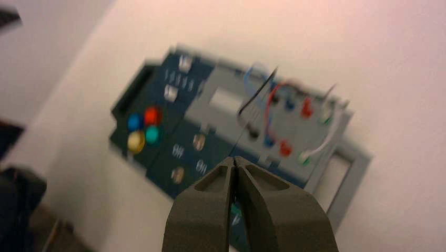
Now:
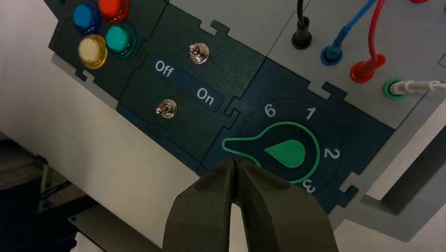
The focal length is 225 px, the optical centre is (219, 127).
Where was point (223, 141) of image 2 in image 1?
hidden
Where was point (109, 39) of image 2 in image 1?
[147, 135]
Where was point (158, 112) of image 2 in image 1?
[172, 176]
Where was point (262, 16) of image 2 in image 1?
[233, 122]
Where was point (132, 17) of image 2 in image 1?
[162, 122]
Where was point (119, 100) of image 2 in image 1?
[148, 168]
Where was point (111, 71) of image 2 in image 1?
[146, 153]
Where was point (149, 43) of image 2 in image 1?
[171, 137]
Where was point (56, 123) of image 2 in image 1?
[90, 195]
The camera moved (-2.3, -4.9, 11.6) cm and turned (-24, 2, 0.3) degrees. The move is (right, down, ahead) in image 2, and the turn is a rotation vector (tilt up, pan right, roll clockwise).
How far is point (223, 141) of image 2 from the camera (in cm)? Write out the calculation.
Same point in image 1: hidden, so can't triangulate
Depth ≈ 17.7 cm
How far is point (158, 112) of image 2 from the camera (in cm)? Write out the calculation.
Same point in image 1: (172, 176)
Lens distortion: small
With the camera's turn undone = (172, 176) rotated by (24, -2, -0.3) degrees = (164, 81)
Parallax in y = 81 - 112 = -31 px
Pixels from centre = 81 - 127 = -46 px
Depth = (focal length · move down - pixels from centre · move ahead) / parallax = (225 · (-4.9) - (-46) · 11.6) / (-31) = (-1102.5 - (-533.6)) / (-31) = -568.9 / (-31) = 18.4 cm
